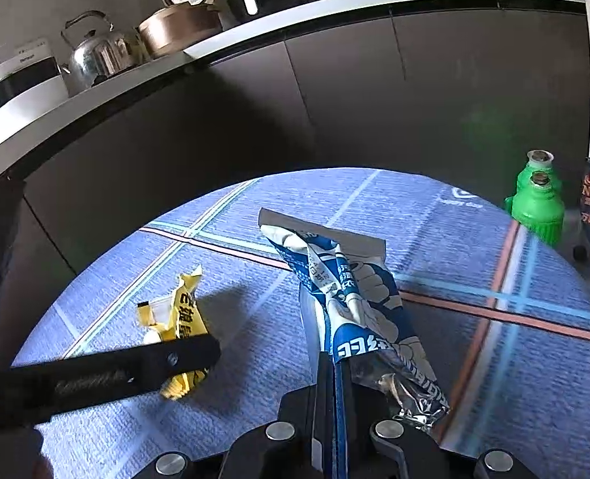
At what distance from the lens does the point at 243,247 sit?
31.7 centimetres

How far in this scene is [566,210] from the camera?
95.0 cm

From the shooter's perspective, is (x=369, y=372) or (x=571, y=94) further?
(x=571, y=94)

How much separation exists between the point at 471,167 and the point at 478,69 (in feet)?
1.044

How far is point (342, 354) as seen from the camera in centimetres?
11.2

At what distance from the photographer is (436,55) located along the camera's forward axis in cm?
80.6

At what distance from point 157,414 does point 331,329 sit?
0.487ft

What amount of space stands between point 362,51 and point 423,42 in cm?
17.1

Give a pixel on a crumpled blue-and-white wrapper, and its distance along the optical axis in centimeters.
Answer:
(357, 301), 12.9 centimeters

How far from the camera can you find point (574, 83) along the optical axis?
694 millimetres

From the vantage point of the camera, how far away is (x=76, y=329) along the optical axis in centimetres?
30.9

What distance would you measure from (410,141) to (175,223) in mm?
796

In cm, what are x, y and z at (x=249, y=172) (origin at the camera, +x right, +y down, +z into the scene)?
(-15.6, -23.0, 117.1)

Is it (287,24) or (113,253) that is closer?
(113,253)

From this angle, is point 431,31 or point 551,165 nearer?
point 551,165

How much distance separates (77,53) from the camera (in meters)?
0.879

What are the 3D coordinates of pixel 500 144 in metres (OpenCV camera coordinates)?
(0.605, -0.307, 0.895)

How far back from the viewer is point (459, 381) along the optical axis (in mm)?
148

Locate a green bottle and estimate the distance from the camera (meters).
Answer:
(537,199), 0.622 meters
